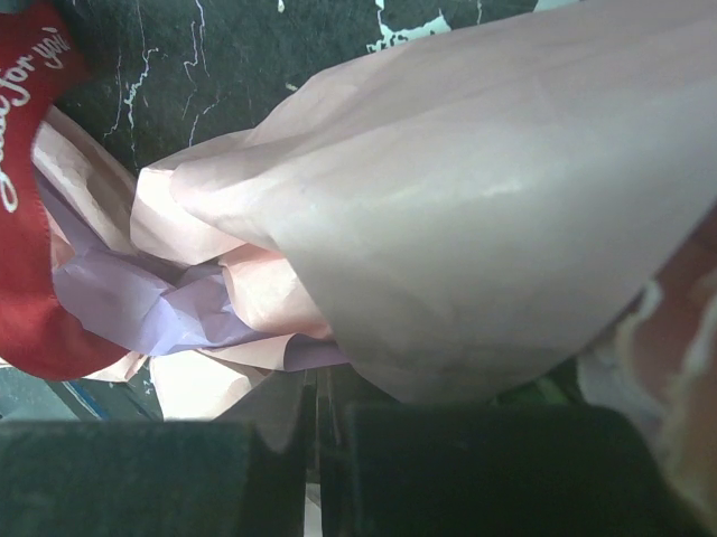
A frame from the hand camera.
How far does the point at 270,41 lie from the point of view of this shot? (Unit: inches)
Its depth is about 4.4 in.
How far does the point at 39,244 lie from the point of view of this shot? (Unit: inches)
Its depth is about 4.2 in.
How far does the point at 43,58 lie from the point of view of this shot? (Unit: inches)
Its depth is about 4.9 in.
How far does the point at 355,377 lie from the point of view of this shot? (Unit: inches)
Its depth is about 3.9 in.
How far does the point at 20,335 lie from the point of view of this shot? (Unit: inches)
Its depth is about 4.2 in.
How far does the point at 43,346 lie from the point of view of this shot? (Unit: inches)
Its depth is about 4.4 in.
